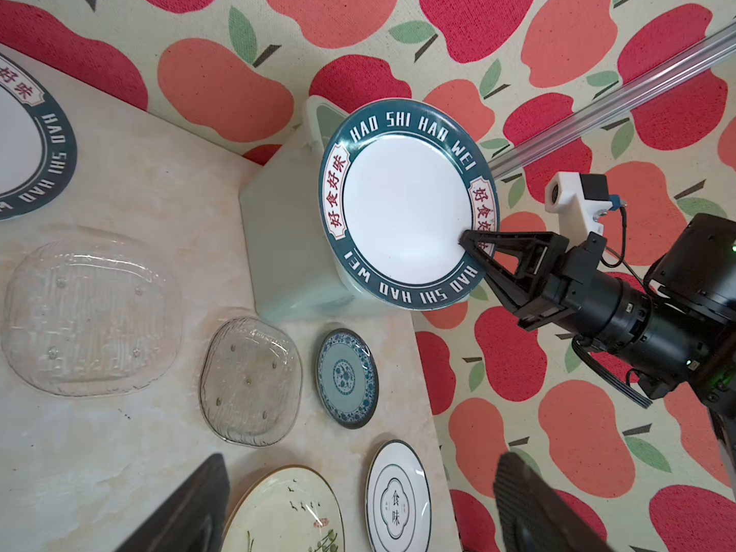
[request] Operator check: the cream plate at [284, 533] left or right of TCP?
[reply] left
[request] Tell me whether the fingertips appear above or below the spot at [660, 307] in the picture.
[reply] below
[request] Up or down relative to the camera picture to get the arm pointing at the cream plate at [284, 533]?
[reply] down
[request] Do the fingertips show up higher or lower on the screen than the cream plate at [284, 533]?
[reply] higher
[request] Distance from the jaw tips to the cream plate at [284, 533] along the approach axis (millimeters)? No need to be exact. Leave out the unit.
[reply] 175
